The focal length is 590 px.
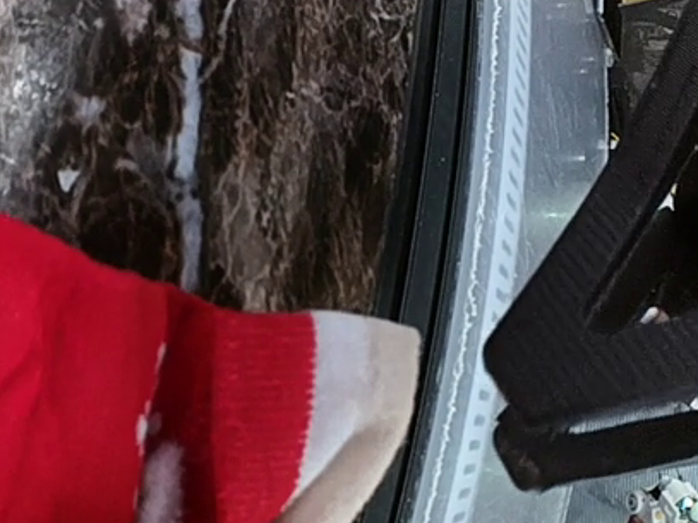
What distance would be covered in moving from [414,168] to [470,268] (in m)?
0.053

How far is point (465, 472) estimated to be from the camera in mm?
236

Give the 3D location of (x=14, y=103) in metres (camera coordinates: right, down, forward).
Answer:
(-0.046, -0.023, 0.071)

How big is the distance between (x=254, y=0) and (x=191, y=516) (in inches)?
3.89

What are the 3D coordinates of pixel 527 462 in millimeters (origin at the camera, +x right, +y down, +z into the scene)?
(29, 31, 88)

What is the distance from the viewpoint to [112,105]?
0.280ft

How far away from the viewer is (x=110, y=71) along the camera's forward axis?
84 millimetres

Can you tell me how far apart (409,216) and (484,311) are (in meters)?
0.076

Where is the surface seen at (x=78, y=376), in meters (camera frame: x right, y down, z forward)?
(-0.038, 0.016, 0.075)

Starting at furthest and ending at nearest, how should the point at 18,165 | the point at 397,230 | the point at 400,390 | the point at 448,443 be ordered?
1. the point at 448,443
2. the point at 397,230
3. the point at 400,390
4. the point at 18,165

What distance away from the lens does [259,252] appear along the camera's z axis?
11.9cm

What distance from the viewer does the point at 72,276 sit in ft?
0.254

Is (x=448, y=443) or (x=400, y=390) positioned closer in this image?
(x=400, y=390)

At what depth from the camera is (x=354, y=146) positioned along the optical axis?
0.149 meters

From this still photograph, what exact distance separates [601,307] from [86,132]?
0.081m

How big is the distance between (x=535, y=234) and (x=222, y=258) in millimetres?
238

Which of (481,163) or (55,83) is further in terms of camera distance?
(481,163)

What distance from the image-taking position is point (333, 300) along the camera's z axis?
0.475 feet

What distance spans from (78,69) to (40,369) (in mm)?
45

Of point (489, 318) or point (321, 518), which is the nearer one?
point (321, 518)

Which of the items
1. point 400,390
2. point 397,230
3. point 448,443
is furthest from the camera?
point 448,443

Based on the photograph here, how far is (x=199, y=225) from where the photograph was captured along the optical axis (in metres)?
0.104

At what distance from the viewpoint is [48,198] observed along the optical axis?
77 mm
